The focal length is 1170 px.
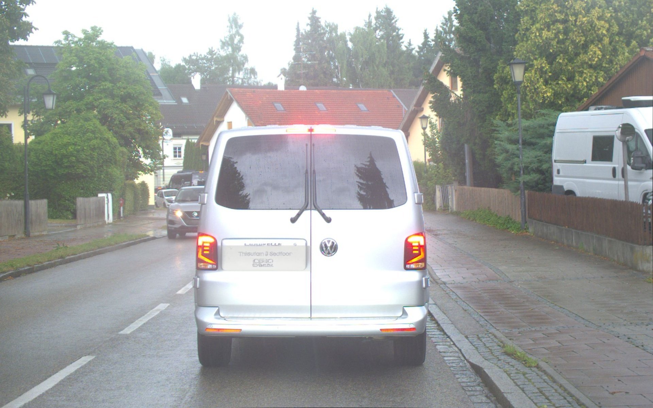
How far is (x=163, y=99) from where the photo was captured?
60.6 meters

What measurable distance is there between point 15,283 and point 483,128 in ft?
67.8

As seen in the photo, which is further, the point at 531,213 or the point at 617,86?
the point at 531,213

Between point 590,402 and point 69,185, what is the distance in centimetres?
4335

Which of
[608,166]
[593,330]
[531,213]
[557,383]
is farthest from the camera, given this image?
[531,213]

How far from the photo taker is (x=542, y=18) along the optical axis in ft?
109

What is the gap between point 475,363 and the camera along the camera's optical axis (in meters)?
8.70

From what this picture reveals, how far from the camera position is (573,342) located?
34.9 ft

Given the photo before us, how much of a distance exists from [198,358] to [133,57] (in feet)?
168

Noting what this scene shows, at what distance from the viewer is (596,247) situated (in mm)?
21543

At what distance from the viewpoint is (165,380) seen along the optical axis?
8663 millimetres

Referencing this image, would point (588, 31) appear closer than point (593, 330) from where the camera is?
No

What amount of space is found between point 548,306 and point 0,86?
705 inches

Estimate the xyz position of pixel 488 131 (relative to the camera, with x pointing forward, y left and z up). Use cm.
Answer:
(3535, -498, 205)

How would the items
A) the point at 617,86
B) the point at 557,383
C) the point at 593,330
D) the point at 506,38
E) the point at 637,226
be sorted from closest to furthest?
the point at 557,383, the point at 593,330, the point at 637,226, the point at 617,86, the point at 506,38

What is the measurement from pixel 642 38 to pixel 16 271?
19.5 m

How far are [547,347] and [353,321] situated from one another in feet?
8.42

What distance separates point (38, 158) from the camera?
48.5 metres

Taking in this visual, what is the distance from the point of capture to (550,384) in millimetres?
8285

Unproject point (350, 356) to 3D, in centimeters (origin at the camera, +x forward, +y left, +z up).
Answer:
(861, -19, -115)

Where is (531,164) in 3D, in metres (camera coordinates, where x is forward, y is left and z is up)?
(28.65, -5.10, 0.86)

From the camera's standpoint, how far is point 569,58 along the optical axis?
101 feet

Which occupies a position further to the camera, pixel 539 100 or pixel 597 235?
pixel 539 100
